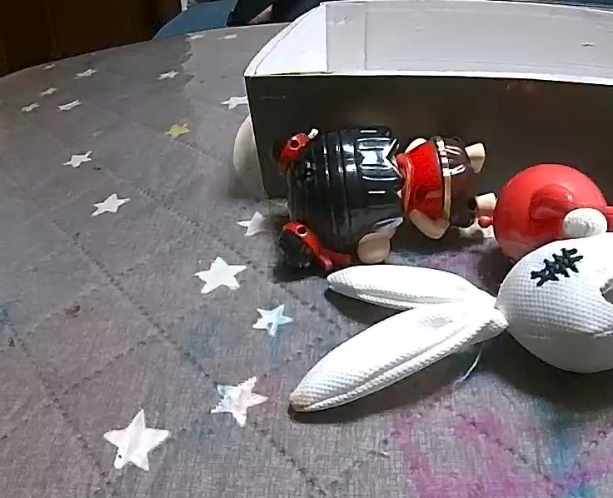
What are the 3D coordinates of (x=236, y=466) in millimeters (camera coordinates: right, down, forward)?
(-24, 70, 193)

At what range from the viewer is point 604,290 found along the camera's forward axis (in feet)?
0.583

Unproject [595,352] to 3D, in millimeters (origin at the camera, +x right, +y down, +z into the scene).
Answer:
(94, 32, 185)

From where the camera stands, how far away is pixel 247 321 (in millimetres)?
254

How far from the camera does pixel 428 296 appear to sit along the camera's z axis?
226 mm

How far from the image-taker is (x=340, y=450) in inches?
7.64

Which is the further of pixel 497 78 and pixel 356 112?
pixel 356 112

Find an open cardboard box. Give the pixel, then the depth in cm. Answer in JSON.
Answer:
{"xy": [519, 112], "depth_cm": 27.9}

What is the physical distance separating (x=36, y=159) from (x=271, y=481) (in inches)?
14.58

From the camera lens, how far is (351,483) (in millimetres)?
182

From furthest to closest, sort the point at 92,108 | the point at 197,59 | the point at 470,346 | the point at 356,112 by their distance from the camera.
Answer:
the point at 197,59
the point at 92,108
the point at 356,112
the point at 470,346

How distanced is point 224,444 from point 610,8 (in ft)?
6.831

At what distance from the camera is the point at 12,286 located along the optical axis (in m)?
0.307

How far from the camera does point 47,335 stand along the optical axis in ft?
0.878

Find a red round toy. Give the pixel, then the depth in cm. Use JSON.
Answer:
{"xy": [541, 205], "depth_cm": 22.6}

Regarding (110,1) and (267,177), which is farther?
(110,1)

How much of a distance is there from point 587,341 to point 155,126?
37.1cm

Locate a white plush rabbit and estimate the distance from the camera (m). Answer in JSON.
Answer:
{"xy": [610, 304], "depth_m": 0.178}

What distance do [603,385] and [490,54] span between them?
0.316 metres

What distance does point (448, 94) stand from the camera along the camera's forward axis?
28.1cm
